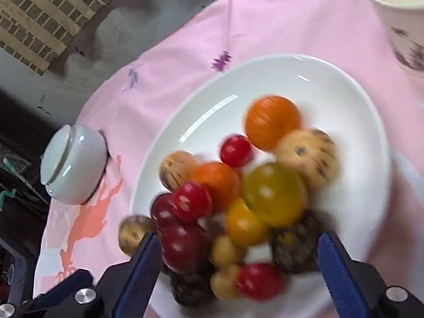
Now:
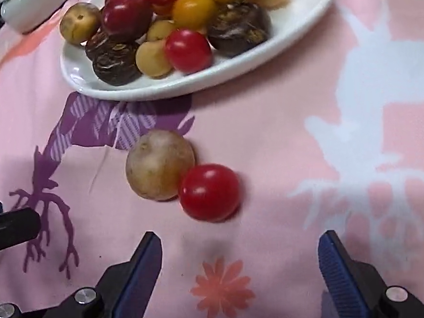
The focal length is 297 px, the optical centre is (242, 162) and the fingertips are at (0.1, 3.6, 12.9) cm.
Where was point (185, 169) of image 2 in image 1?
out of view
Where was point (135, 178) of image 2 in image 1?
out of view
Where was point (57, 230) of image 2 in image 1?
out of view
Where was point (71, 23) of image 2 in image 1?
[129, 244]
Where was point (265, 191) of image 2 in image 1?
out of view
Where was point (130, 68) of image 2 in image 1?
[209, 296]
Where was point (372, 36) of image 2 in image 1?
out of view
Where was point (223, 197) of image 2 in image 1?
out of view
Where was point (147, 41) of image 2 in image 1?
[216, 268]
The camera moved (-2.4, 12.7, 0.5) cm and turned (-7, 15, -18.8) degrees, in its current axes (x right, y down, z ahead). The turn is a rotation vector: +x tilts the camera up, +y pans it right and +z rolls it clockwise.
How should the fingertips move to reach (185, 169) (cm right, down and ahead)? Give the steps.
Match in image 1: out of view, so can't triangulate
Depth ≈ 16.2 cm
Right of the camera = (x − centre x) × depth / focal length = (185 − 242) × 16.2 / 297 = -3.1 cm
Down from the camera = (y − centre y) × depth / focal length = (169 − 162) × 16.2 / 297 = 0.4 cm
Offset = (right, down, depth) − fingertips = (-3.1, 0.4, 16.2) − (0.1, 3.6, 12.9) = (-3.2, -3.2, 3.3) cm
Between the fingers? no
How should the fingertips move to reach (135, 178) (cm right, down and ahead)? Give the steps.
Match in image 1: out of view, so can't triangulate
Depth ≈ 15.3 cm
Right of the camera ≈ -5.8 cm
Down from the camera ≈ 0.9 cm
Offset = (right, down, depth) − fingertips = (-5.8, 0.9, 15.3) − (0.1, 3.6, 12.9) = (-5.9, -2.7, 2.4) cm
Between the fingers? no
